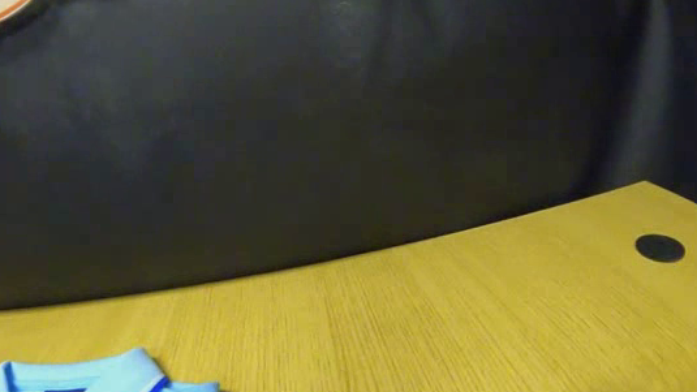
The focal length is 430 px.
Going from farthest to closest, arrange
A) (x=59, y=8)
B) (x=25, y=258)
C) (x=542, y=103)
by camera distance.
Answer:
(x=542, y=103) → (x=25, y=258) → (x=59, y=8)

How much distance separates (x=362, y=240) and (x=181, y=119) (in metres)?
0.210

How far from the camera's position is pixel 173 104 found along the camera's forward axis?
320mm

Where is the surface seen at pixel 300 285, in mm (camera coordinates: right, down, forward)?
(-41, 90, 358)

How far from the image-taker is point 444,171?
401 mm

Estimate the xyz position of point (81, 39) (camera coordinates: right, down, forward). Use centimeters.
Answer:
(-21.5, -16.2, 28.0)

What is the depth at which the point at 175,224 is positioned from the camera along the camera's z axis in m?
0.350

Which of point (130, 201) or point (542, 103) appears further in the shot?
point (542, 103)

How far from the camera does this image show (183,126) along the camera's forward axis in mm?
328

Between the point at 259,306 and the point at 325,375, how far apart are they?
0.110 m

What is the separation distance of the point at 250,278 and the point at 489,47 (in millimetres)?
352

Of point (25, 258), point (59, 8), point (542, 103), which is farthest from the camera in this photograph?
point (542, 103)

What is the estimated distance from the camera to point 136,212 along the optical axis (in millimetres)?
337

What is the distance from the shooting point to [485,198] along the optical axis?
0.422m

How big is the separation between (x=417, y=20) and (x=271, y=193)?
231 millimetres

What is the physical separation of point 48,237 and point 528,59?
529mm

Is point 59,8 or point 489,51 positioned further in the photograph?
point 489,51

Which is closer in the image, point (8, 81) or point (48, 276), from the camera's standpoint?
point (8, 81)

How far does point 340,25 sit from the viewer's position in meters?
0.341

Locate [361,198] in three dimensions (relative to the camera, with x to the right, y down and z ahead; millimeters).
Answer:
(13, 3, 388)

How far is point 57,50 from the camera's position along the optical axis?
27.5 centimetres

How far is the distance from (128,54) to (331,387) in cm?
32.9

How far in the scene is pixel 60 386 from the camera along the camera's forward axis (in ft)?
0.740
